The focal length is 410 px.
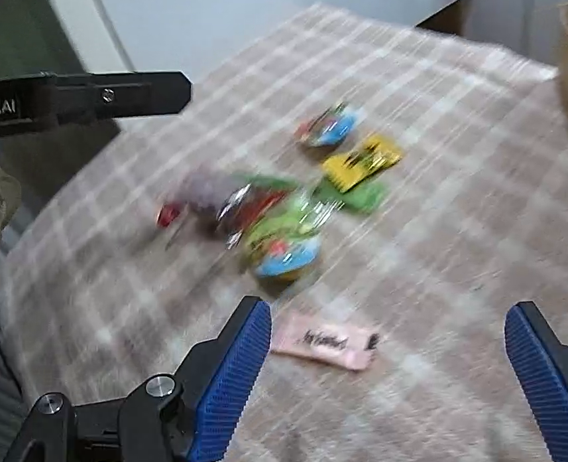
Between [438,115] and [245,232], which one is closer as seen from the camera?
[245,232]

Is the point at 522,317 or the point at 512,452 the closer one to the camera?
the point at 522,317

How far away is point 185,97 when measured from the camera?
17.6 cm

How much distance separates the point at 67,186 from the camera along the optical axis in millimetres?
373

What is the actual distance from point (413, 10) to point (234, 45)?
33.6cm

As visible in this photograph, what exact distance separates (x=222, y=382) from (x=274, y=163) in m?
0.21

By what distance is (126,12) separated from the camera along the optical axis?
348 millimetres

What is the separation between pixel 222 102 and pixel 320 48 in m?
0.11

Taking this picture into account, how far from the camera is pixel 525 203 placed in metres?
0.20

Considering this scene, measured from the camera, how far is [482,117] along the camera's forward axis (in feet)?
0.80

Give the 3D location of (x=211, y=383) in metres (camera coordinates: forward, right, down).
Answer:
(0.084, -0.017, 0.033)

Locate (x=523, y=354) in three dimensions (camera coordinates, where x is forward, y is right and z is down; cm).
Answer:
(8.9, 6.0, 3.4)

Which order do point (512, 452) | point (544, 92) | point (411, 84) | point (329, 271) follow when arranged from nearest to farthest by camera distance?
point (512, 452), point (329, 271), point (544, 92), point (411, 84)

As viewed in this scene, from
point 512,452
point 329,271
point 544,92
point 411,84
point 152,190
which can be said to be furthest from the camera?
point 152,190

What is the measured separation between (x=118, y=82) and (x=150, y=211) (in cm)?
15.6

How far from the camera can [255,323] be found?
11.1 centimetres

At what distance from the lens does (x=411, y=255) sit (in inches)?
8.03

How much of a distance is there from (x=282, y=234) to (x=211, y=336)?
6.8 centimetres

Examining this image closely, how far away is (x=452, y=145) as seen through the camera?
0.784 feet

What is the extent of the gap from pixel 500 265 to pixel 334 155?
0.439ft

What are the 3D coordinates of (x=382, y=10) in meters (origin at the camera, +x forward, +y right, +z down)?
(0.544, 0.137, -0.336)

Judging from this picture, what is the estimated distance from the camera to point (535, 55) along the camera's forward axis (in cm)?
61.6

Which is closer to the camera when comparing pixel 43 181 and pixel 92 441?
pixel 92 441
